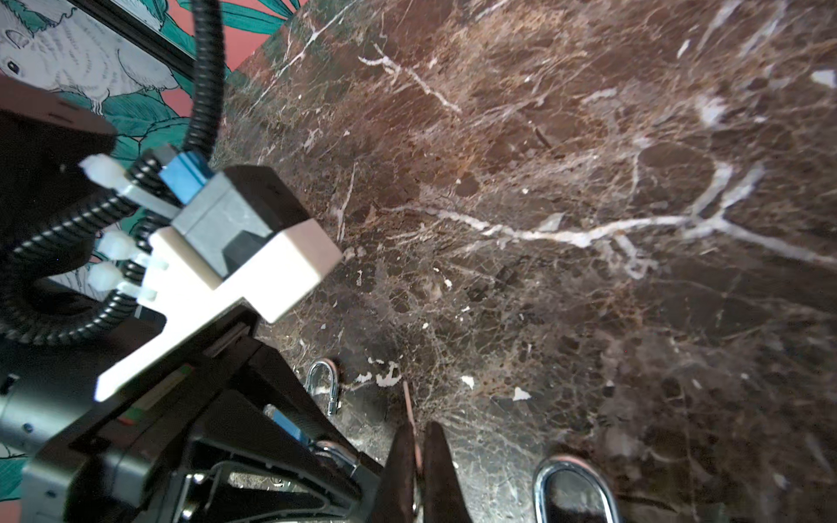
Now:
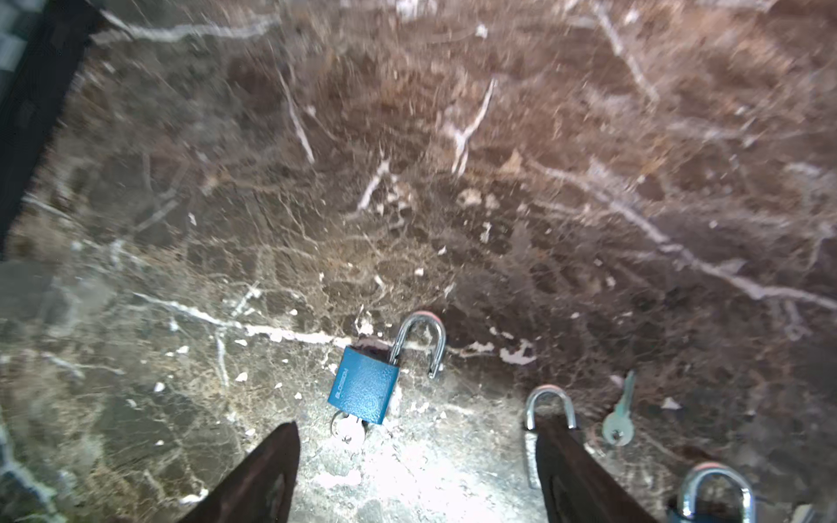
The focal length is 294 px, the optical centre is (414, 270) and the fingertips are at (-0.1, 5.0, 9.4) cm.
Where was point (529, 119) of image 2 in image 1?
[378, 176]
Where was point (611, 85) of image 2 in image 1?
[426, 120]
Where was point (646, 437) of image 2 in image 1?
[503, 440]
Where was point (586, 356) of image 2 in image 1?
[438, 363]
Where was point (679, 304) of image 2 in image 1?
[509, 283]
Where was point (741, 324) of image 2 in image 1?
[575, 281]
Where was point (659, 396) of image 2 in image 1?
[508, 388]
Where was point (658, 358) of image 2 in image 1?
[500, 346]
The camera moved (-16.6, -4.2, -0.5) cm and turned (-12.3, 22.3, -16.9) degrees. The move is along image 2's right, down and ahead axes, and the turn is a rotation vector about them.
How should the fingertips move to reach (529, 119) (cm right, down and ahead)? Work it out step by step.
Same point in image 1: (378, 176)
Lens distortion: small
Corrected for the turn = (378, 176) rotated by (12.3, -22.3, 16.9) degrees = (288, 55)
Disparity in x = 288 - 529 = -241 px
Pixels from centre = 288 - 414 = -126 px
Depth = (focal length * move right - pixels from centre * move ahead) / disparity = (294 * (-16.6) - (-126) * (-0.5)) / (-241) = (-4880.4 - 63) / (-241) = -4943.4 / (-241) = 20.5 cm
Right of the camera ≈ 8.1 cm
Down from the camera ≈ -9.9 cm
Offset = (right, down, depth) - fingertips = (8.1, -9.9, 20.5) - (-0.1, 5.0, 9.4) = (8.2, -14.9, 11.1) cm
Would the fingertips close on that exact spot? no
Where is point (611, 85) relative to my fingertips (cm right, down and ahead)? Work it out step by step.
Same point in image 1: (426, 120)
Lens distortion: small
Corrected for the turn = (426, 120) rotated by (12.3, -22.3, 16.9) degrees = (365, 16)
Disparity in x = 365 - 611 = -246 px
Pixels from centre = 365 - 414 = -49 px
Depth = (focal length * move right - pixels from centre * move ahead) / disparity = (294 * (-16.6) - (-49) * (-0.5)) / (-246) = (-4880.4 - 24.5) / (-246) = -4904.9 / (-246) = 19.9 cm
Right of the camera ≈ 13.4 cm
Down from the camera ≈ -11.9 cm
Offset = (right, down, depth) - fingertips = (13.4, -11.9, 19.9) - (-0.1, 5.0, 9.4) = (13.5, -16.9, 10.5) cm
Would the fingertips close on that exact spot? no
